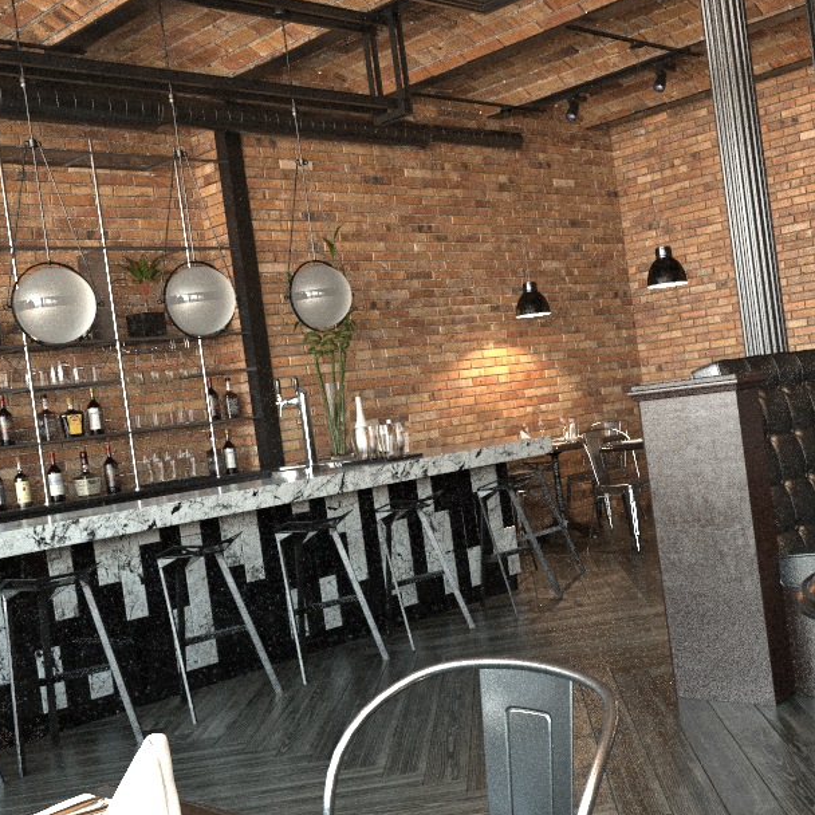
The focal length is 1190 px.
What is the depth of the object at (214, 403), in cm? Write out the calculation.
Edges: (208, 379), (213, 421)
Physical span ≈ 28.0 cm
Apparent span = √((213 − 208)² + (421 − 379)²) = 42 px
Distance = focal length × physical span / apparent span = 1190 × 28.0 / 42 = 793.3 cm
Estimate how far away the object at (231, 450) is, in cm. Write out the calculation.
Edges: (228, 432), (234, 475)
Physical span ≈ 29.5 cm
Apparent span = √((234 − 228)² + (475 − 432)²) = 43 px
Distance = focal length × physical span / apparent span = 1190 × 29.5 / 43 = 816.4 cm
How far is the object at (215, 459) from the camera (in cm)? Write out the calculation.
Edges: (213, 445), (217, 477)
Physical span ≈ 21.3 cm
Apparent span = √((217 − 213)² + (477 − 445)²) = 32 px
Distance = focal length × physical span / apparent span = 1190 × 21.3 / 32 = 792.1 cm
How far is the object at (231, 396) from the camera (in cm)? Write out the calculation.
Edges: (227, 377), (233, 419)
Physical span ≈ 28.4 cm
Apparent span = √((233 − 227)² + (419 − 377)²) = 42 px
Distance = focal length × physical span / apparent span = 1190 × 28.4 / 42 = 804.7 cm
